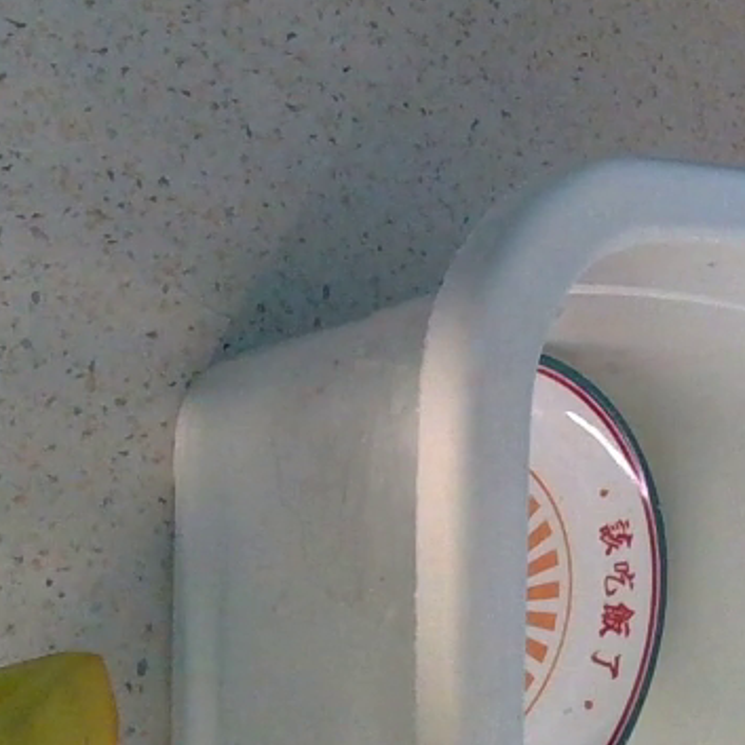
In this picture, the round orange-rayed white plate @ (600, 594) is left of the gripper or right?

right

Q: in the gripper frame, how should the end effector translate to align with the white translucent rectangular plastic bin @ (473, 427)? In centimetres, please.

right 0.6, up 1.8

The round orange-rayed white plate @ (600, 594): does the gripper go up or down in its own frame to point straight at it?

down

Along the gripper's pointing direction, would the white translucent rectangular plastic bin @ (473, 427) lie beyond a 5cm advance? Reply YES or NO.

NO

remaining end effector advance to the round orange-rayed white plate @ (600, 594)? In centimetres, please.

18.6

